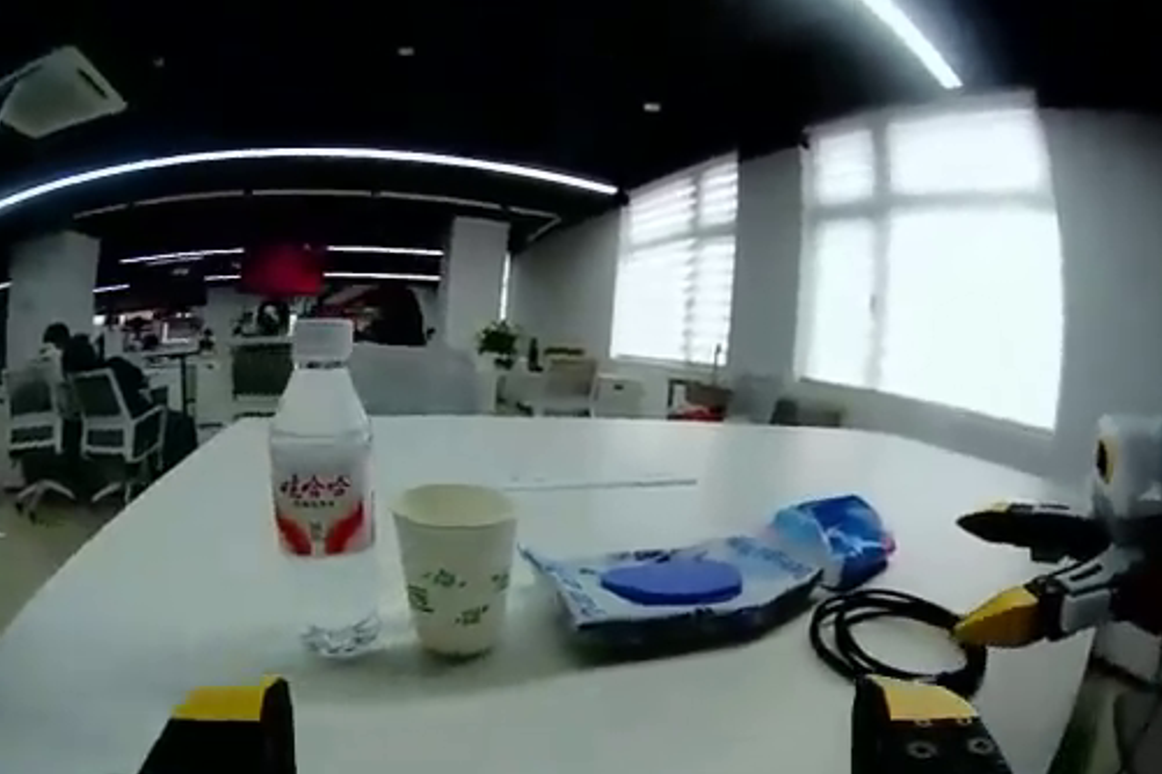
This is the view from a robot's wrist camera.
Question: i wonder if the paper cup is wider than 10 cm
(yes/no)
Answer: No.

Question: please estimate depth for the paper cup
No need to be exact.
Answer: 23 cm.

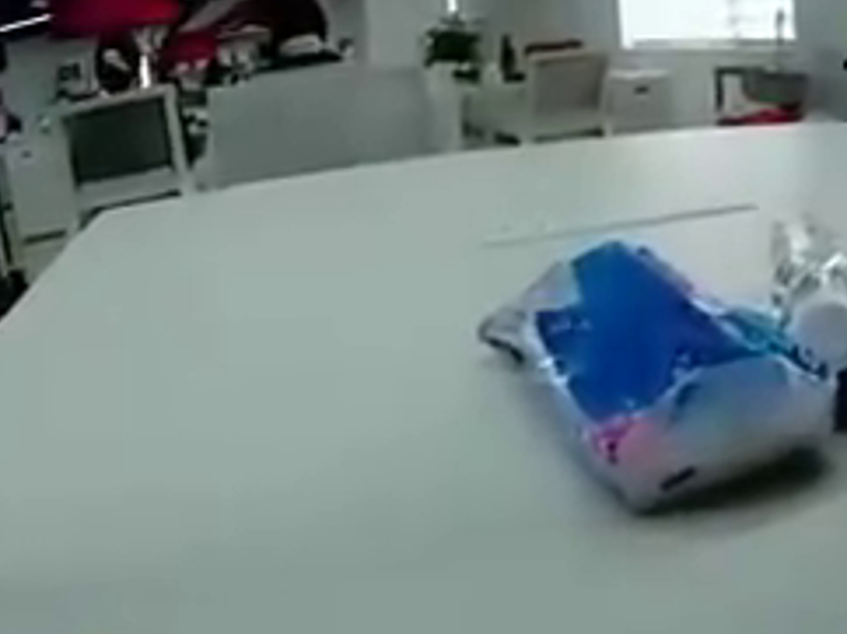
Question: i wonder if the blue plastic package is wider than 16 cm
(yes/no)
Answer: No.

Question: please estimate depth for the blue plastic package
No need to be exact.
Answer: 26 cm.

